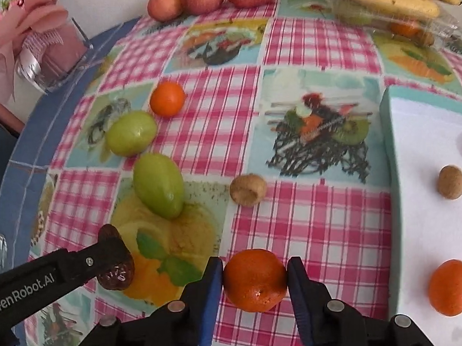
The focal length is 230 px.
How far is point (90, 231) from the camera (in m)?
0.18
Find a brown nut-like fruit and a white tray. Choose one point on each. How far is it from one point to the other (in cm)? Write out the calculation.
Brown nut-like fruit: at (248, 188), depth ≈ 14.6 cm
White tray: at (431, 132), depth ≈ 14.9 cm
Offset across the image ≈ 16.8 cm
Depth offset = 14.9 − 14.6 = 0.3 cm
Straight-line distance = √(offset across the image² + depth offset²) = √(16.8² + 0.3²) = 16.8 cm
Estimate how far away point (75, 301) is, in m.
0.17
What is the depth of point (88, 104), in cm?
24.8
